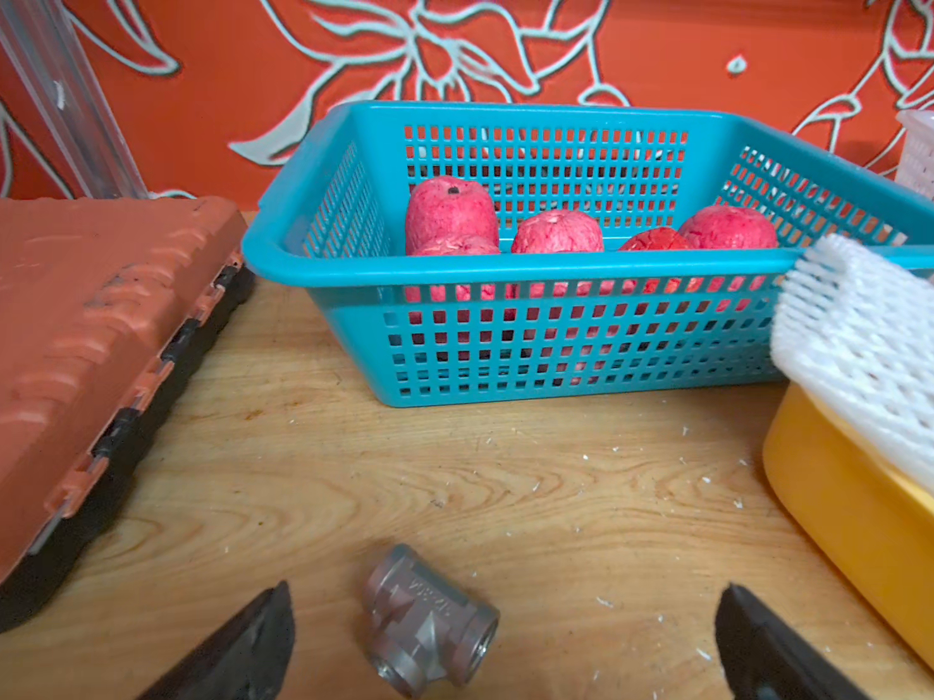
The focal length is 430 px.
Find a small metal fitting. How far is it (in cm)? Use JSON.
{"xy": [432, 638], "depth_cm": 14.4}
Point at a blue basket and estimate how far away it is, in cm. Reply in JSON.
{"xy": [492, 327], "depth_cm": 19.7}
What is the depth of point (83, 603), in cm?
16.5
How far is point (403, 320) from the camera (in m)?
0.188
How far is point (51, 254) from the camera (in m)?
0.241
